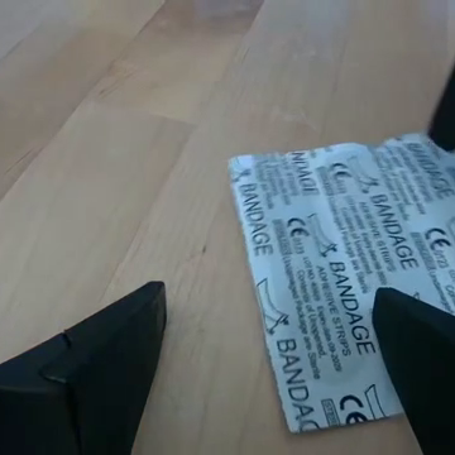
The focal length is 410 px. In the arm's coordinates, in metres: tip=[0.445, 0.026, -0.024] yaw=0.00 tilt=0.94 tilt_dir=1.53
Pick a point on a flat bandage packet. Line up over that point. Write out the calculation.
Flat bandage packet: at (348, 259)
Where the gripper would land: (268, 302)
Gap right in the picture ≈ 0.019 m
Gap up in the picture ≈ 0.006 m
Picture right, in the arm's axes = (cos(yaw), sin(yaw)) = (cos(0.00), sin(0.00)) = (1.000, 0.000)
Picture up, in the arm's axes = (-sin(yaw), cos(yaw)) = (0.000, 1.000)
Move = gap right × picture right + gap up × picture up = 0.019 × (1.000, 0.000) + 0.006 × (0.000, 1.000) = (0.019, 0.006) m
Target = tip + move = (0.445, 0.026) + (0.019, 0.006) = (0.464, 0.032) m
Length of the move = √(0.019² + 0.006²) = 0.01992 m
Lined up before the move (within 0.02 m)? 0.01992 < 0.02, so yes
